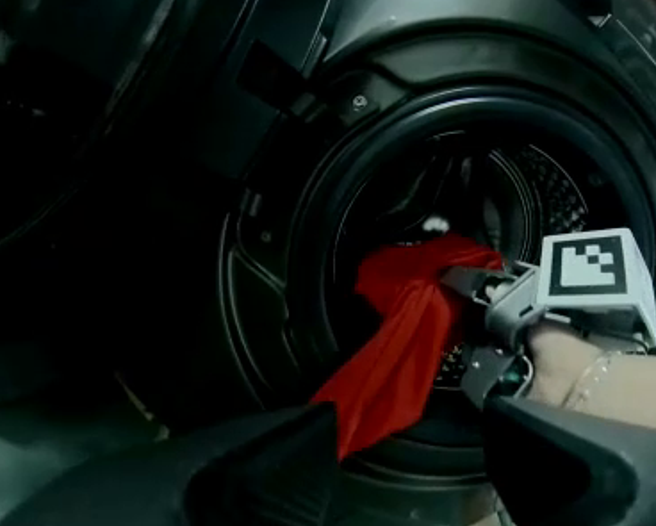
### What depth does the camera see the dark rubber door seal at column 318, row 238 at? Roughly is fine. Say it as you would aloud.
twenty-three centimetres

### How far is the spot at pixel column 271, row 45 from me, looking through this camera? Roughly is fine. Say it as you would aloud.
thirteen centimetres

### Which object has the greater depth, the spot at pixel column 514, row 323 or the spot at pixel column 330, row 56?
the spot at pixel column 330, row 56

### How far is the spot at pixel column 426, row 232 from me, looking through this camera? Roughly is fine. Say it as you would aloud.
sixty-four centimetres

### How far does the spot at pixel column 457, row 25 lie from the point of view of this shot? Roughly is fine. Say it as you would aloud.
fifteen centimetres

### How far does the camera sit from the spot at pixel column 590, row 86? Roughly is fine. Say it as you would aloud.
thirteen centimetres

